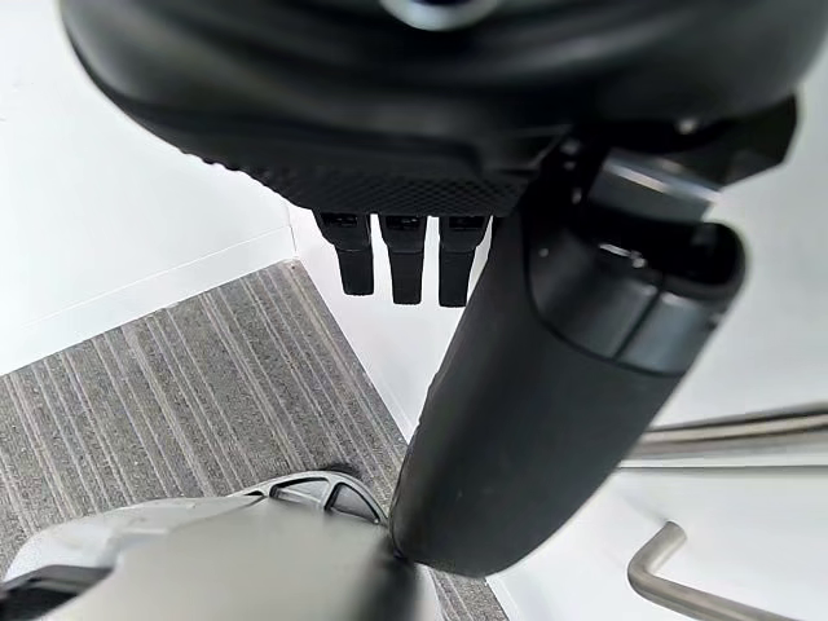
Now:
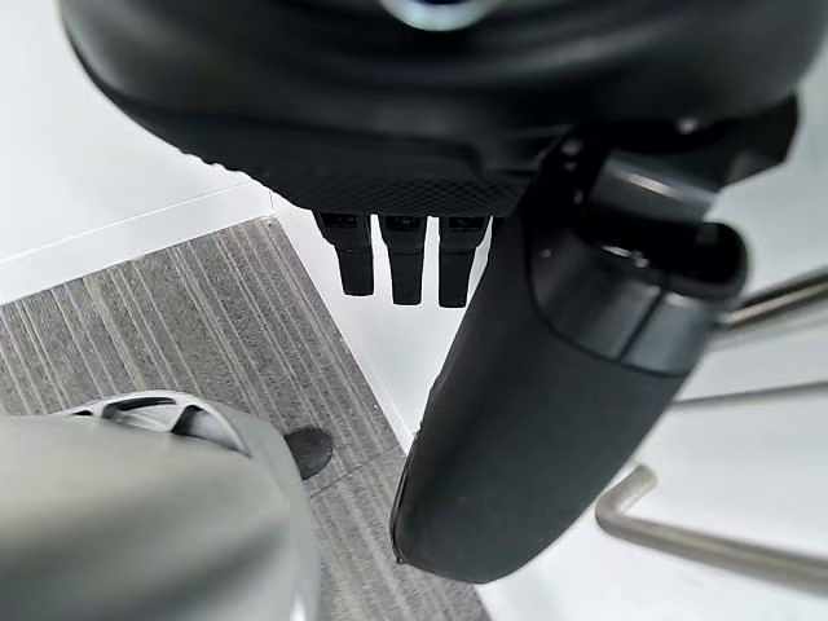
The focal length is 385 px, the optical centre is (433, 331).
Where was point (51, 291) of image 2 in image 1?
[91, 341]
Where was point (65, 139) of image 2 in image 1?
[108, 208]
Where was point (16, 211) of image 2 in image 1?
[62, 274]
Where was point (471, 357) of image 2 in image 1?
on the gripper
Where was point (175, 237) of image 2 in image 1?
[206, 284]
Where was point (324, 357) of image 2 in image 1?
[348, 392]
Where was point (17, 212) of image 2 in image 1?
[63, 275]
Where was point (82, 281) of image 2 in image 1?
[120, 330]
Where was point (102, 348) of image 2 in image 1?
[140, 393]
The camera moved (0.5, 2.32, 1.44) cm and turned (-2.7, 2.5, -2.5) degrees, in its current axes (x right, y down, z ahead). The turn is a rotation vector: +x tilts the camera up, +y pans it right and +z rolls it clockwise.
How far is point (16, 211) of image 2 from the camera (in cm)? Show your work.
In image 1: (62, 274)
Lens distortion: too large to triangulate
Estimated depth ≈ 39.4 cm
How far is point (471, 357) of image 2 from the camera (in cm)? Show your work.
In image 1: it moves with the camera, so can't triangulate
Estimated depth ≈ 6.0 cm
